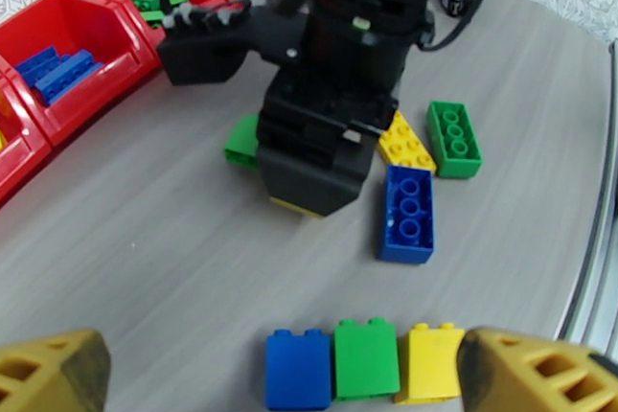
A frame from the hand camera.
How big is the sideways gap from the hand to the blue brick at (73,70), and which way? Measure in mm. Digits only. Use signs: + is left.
192
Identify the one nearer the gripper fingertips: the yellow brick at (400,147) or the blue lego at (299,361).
blue lego
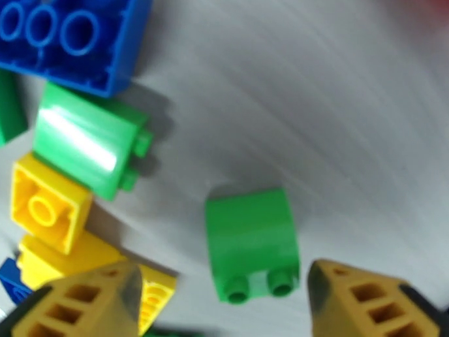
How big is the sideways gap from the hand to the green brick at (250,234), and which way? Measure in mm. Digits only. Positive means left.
-5
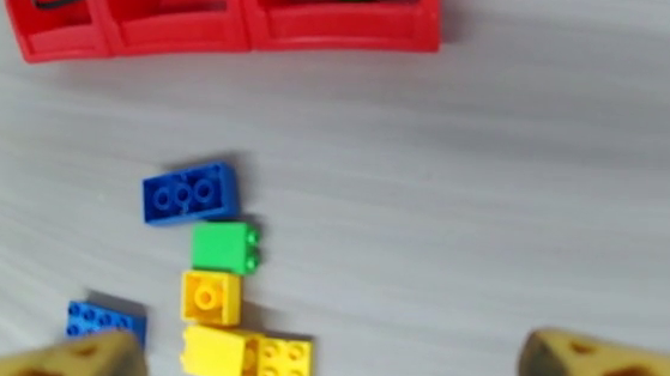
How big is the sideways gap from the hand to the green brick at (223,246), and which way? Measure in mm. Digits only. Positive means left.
73
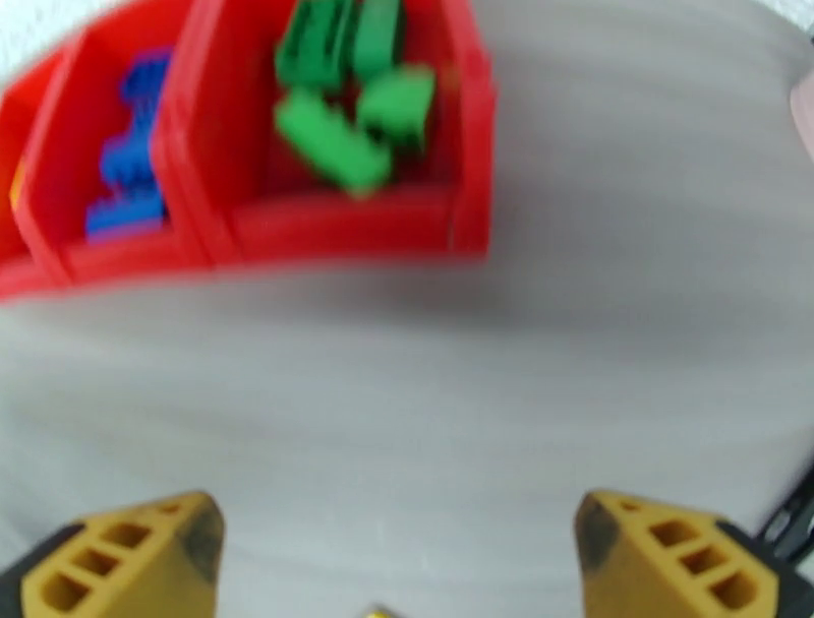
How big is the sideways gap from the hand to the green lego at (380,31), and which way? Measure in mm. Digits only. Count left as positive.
14
